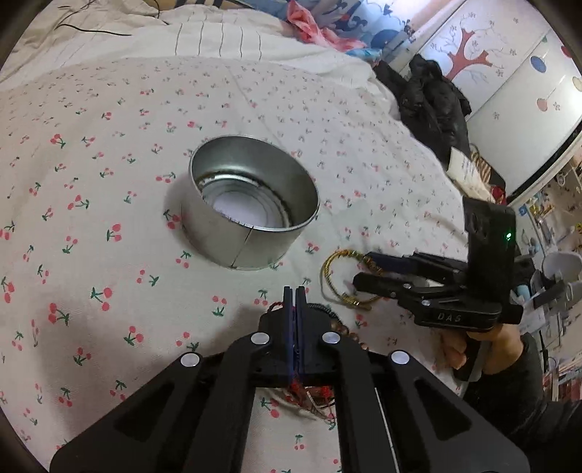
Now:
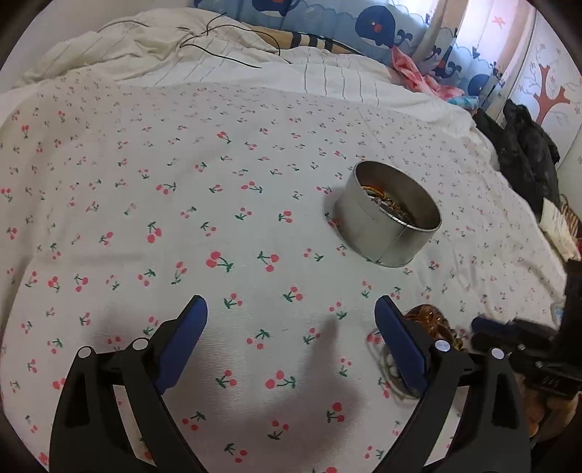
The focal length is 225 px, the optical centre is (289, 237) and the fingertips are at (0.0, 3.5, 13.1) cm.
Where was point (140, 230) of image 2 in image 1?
out of view
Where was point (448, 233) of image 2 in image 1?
[330, 204]
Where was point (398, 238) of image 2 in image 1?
[248, 242]
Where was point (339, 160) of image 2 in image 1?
[192, 133]
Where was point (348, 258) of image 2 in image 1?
[192, 270]
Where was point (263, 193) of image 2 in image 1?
[90, 208]
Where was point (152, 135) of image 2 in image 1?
out of view
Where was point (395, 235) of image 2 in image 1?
[242, 239]
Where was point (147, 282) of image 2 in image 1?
out of view
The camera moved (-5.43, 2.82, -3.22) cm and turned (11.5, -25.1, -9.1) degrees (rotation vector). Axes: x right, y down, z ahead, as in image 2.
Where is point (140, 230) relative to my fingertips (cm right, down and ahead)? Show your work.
In image 1: out of view, so can't triangulate
Depth by eye ~ 14.8 cm
Right of the camera ~ -11.6 cm
Down from the camera ~ -0.5 cm
Offset = (right, down, depth) - fingertips = (-11.6, -0.5, 14.8) - (0.0, 3.5, 13.1) = (-11.6, -4.0, 1.7) cm
If I closed now, would that point be between the fingertips? no
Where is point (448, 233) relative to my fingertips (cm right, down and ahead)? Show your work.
In image 1: (330, 204)
Lens distortion: noticeable, but triangulation still works here
Without the rotation = (330, 204) rotated by (-11.5, 25.1, 9.1) degrees = (450, 265)
Shift in y = 265 - 233 = 32 px
Pixels from centre = 265 - 237 = 28 px
Depth = (focal length * move down - pixels from centre * move ahead) / shift = (225 * 2.82 - 28 * (-3.22)) / 32 = (634.5 - (-90.16)) / 32 = 724.66 / 32 = 22.6 cm
Right of the camera ~ 19.5 cm
Down from the camera ~ -0.4 cm
Offset = (right, down, depth) - fingertips = (19.5, -0.4, 22.6) - (0.0, 3.5, 13.1) = (19.5, -3.9, 9.5) cm
If I closed now, would that point be between the fingertips? no
